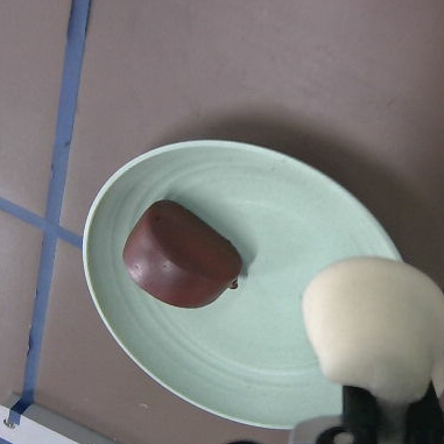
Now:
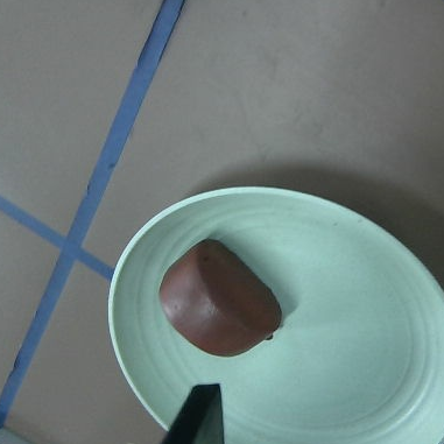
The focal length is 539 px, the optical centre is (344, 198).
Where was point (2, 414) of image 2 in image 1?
[30, 391]
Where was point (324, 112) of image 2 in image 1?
[243, 59]
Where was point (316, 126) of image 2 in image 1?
[238, 75]
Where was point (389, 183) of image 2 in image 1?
[318, 121]
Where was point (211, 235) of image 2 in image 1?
[166, 197]
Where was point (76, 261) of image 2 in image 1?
[58, 239]
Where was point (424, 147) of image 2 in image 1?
[342, 79]
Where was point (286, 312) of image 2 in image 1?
[247, 261]
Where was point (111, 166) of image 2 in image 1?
[67, 143]
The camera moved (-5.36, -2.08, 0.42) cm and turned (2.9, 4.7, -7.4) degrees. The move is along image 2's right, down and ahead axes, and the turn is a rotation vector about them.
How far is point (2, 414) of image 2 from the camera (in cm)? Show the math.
Same point in image 1: (30, 391)
Lens distortion: small
With the camera's turn undone = (30, 391) rotated by (-2.9, -4.7, 7.4) degrees = (-65, 386)
Parallax in x = -65 - 2 = -67 px
Pixels from centre = -65 - 344 = -409 px
Depth = (focal length · move right - pixels from centre · move ahead) / parallax = (539 · (-5.36) - (-409) · 0.42) / (-67) = (-2889.04 - (-171.78)) / (-67) = -2717.26 / (-67) = 40.6 cm
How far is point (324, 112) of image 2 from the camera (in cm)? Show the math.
Same point in image 1: (243, 59)
Lens distortion: small
With the camera's turn undone = (243, 59) rotated by (-2.9, -4.7, 7.4) degrees = (215, 71)
Parallax in x = 215 - 324 = -109 px
Pixels from centre = 215 - 344 = -129 px
Depth = (focal length · move right - pixels from centre · move ahead) / parallax = (539 · (-5.36) - (-129) · 0.42) / (-109) = (-2889.04 - (-54.18)) / (-109) = -2834.86 / (-109) = 26.0 cm
